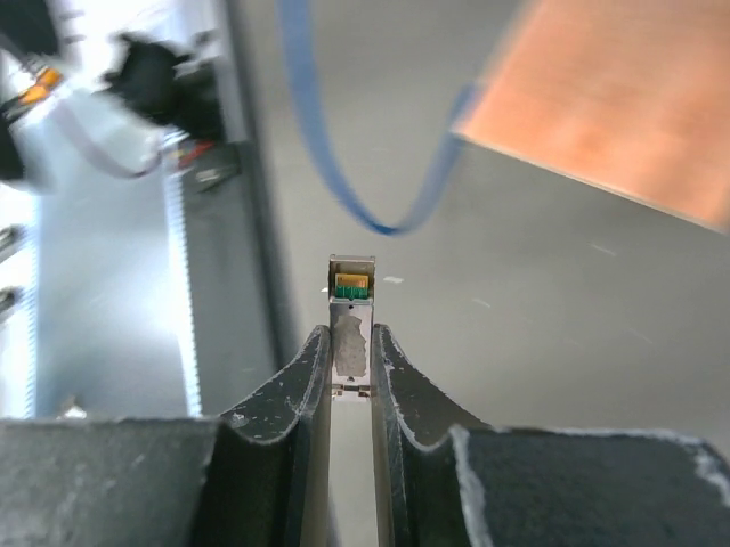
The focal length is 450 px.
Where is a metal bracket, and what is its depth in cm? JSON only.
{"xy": [350, 284], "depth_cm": 13.7}
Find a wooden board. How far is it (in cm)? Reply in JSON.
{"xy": [607, 94], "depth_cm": 36.3}
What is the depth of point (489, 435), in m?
0.035
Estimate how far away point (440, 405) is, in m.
0.090
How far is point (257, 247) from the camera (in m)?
0.528
